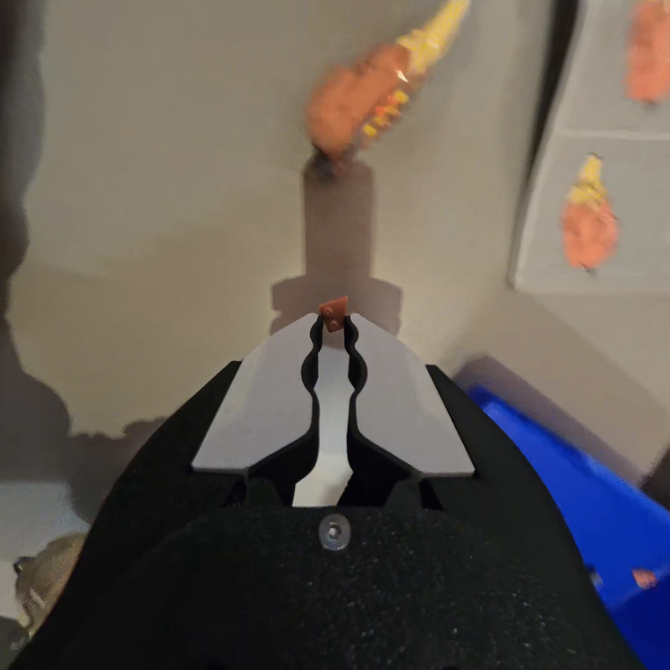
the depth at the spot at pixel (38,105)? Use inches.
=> 7.4 in or so.
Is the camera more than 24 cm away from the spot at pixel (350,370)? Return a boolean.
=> False
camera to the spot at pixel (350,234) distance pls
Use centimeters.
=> 20.4 cm or so.
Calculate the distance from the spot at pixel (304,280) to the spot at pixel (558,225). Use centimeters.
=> Roughly 18.2 cm.
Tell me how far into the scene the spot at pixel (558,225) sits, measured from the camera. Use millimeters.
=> Estimated at 195 mm.
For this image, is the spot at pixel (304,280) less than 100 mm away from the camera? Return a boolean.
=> False
